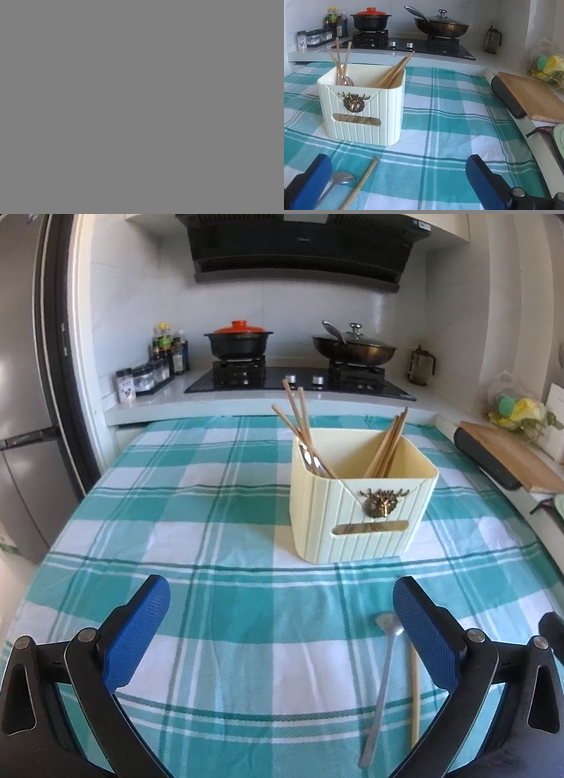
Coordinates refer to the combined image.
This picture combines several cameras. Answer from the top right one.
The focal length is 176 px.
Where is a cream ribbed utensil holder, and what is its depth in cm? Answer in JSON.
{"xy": [362, 107], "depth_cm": 30.0}
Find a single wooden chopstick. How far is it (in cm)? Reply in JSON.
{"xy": [346, 204], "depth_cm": 22.0}
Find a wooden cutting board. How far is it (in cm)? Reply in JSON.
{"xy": [536, 98], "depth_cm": 39.6}
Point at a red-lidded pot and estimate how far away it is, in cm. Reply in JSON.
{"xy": [371, 20], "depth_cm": 91.6}
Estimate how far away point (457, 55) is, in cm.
82.2
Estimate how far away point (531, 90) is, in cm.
44.5
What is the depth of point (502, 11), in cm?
91.0
